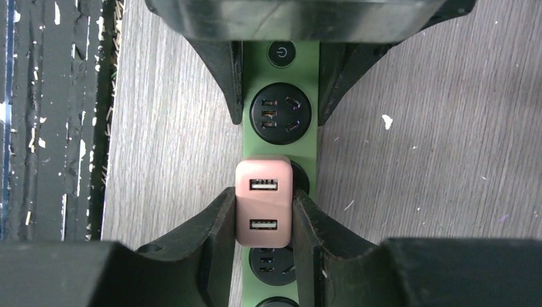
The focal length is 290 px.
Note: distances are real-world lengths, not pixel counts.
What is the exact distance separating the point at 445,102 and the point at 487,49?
1.77 inches

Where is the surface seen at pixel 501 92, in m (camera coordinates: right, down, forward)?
(0.161, -0.043, 0.204)

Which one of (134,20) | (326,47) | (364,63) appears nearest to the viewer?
(364,63)

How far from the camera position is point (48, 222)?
0.685ft

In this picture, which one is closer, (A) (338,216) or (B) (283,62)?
(B) (283,62)

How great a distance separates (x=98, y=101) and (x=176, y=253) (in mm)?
177

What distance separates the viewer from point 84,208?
208 millimetres

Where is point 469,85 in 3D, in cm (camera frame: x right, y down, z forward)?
(13.8, -4.7, 20.3)

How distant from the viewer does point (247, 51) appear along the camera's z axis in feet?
0.559

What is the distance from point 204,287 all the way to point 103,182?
0.578 feet

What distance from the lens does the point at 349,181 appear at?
20.9 centimetres

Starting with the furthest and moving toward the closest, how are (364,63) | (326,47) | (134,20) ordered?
(134,20), (326,47), (364,63)

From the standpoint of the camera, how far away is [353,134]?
20.5 centimetres

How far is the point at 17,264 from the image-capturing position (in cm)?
3.2

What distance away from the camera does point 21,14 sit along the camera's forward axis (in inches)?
7.65

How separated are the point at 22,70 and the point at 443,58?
0.948 feet

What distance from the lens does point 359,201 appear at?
0.210 meters

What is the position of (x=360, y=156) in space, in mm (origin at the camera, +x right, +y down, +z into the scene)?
(63, 2, 207)

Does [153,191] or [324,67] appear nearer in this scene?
[324,67]

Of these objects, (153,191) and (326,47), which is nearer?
(326,47)

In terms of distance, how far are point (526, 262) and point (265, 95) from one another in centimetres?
14.9

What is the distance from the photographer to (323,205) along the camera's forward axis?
0.210 metres

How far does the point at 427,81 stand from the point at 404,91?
17 mm
